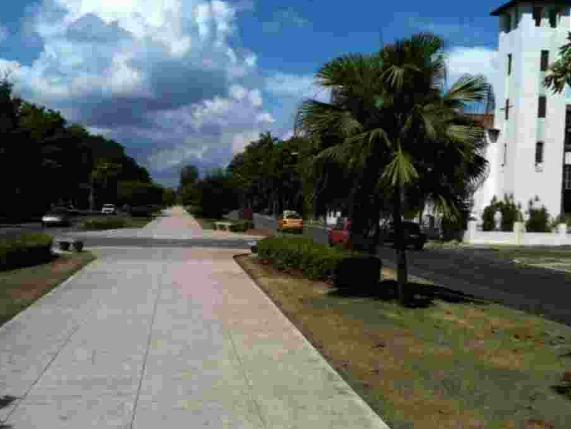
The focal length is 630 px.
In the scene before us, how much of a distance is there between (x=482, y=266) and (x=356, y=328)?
1674cm

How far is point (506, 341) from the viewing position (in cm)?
952

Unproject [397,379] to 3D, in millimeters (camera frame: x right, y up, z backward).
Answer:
(1295, -1912, -7312)

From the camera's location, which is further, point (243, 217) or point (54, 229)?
point (243, 217)

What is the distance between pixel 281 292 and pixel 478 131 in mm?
5594

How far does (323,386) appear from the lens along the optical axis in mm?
6923

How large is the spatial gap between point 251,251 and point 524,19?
2905 cm

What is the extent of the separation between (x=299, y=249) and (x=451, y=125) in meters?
7.02

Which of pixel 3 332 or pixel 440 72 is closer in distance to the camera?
pixel 3 332

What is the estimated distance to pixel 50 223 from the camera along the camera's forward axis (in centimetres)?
4859

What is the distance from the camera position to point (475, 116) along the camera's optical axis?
1227 centimetres

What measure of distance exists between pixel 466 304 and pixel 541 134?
3523 centimetres

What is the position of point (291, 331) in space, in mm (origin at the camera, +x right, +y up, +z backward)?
(94, -1856, -9952)

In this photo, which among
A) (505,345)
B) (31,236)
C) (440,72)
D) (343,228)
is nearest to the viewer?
(505,345)

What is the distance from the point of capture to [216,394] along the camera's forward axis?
655 centimetres

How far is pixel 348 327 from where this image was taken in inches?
405

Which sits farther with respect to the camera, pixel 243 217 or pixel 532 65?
pixel 243 217

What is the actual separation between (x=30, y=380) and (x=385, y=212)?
771 centimetres

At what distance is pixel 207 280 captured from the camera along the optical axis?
1648 centimetres

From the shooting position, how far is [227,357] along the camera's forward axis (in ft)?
26.7

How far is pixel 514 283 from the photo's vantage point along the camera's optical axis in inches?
755

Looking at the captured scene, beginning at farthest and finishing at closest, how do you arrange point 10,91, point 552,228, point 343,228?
point 10,91 > point 552,228 > point 343,228

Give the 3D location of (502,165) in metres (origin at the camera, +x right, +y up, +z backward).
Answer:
(15.83, 3.54, -46.05)
